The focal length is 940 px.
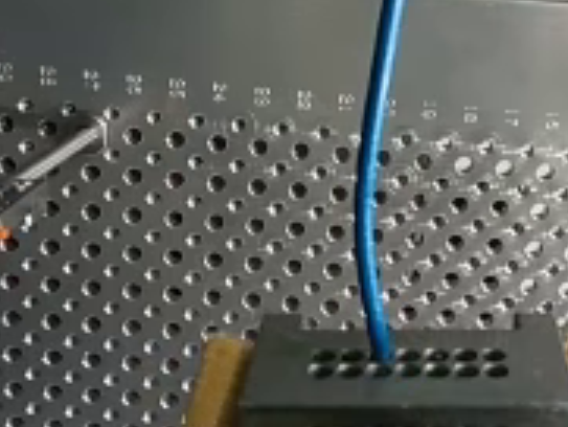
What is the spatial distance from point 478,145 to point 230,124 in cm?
12.0

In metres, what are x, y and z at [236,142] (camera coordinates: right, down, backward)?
(-0.022, -0.034, -0.461)

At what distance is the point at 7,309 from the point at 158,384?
84 millimetres

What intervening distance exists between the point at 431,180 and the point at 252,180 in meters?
0.087

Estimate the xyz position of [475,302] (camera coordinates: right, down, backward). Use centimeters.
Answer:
(9.7, 4.6, -47.2)

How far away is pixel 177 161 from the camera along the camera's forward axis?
0.467 m

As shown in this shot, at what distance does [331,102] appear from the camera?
0.451m

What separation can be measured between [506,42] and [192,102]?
0.494 feet

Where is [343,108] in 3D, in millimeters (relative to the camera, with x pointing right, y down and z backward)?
(28, -50, -451)

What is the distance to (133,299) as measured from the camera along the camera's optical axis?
49.0cm

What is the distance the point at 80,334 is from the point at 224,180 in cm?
11.2

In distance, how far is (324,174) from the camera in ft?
1.523

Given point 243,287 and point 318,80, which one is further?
point 243,287

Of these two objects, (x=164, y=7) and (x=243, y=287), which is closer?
(x=164, y=7)

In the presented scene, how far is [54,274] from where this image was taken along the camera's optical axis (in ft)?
1.608

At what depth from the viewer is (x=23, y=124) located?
469 mm

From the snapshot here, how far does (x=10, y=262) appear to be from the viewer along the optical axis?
1.607ft

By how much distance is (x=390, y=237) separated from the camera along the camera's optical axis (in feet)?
1.531

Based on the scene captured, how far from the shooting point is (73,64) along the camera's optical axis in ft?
1.506

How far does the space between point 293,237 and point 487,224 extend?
0.097 m
